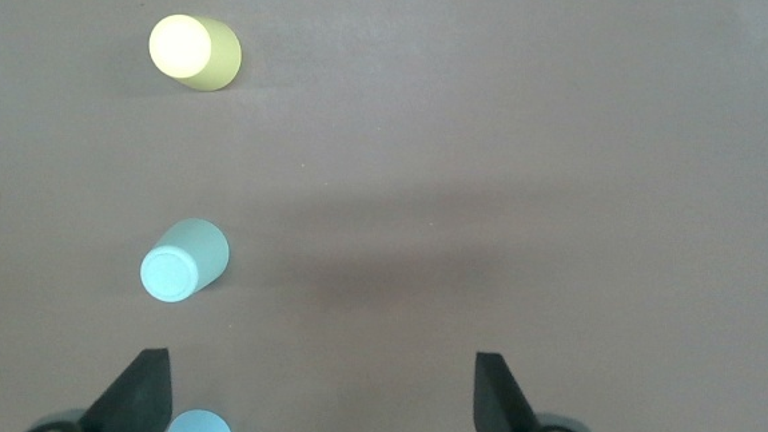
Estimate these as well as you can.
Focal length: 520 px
Viewing the camera frame through a mirror by mistake, on which side of the gripper would the yellow cup @ column 194, row 50 seem to be, right or left?
A: right
B: left
-> A: right
If you read the photo like a line of English text, does the blue cup @ column 188, row 257 come before or after the middle?
A: after
B: before
-> B: before
When laying out callouts, which side of the blue cup @ column 188, row 257, left or right, is nearer the gripper?
A: left
B: right
-> B: right
